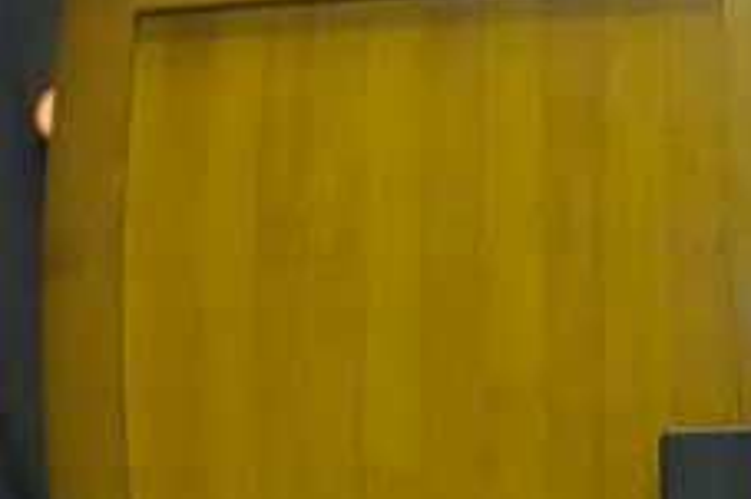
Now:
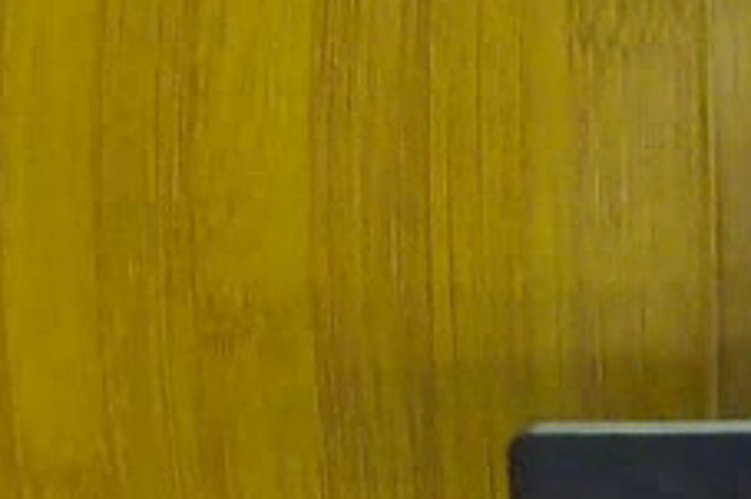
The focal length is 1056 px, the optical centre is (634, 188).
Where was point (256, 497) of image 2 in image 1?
[508, 486]
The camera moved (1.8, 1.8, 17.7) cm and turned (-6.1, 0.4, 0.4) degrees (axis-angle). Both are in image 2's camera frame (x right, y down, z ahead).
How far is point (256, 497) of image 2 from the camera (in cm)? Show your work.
Same point in image 1: (508, 486)
Lens distortion: too large to triangulate
Depth by eye ≈ 15.2 cm
